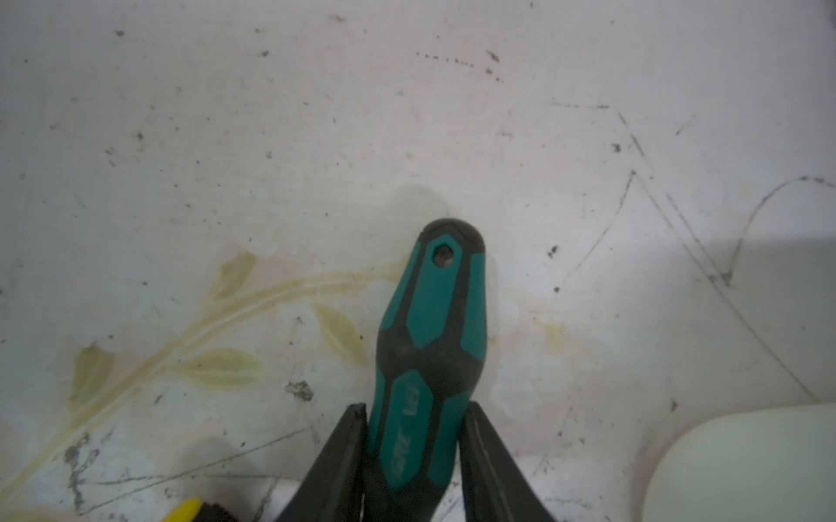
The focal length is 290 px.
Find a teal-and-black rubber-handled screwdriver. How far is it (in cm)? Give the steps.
Location: (433, 329)
Opposite edges: (376, 366), (478, 378)
Size in pixels = √((478 − 376)² + (378 − 366)²) = 103 px
True size ≈ 2.8 cm
Depth = focal length × true size / size in pixels = 290 × 2.8 / 103 = 7.9 cm
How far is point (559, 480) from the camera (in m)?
0.110
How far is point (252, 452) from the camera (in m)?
0.104
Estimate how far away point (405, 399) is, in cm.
7.6
